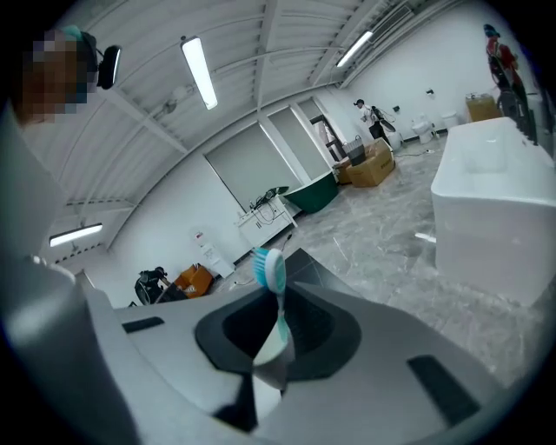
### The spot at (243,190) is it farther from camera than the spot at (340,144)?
No

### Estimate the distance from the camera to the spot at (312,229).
Roughly 2.21 m from the viewpoint.

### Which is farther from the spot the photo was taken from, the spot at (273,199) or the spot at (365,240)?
The spot at (273,199), it's more distant.

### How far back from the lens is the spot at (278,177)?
About 3.15 m.

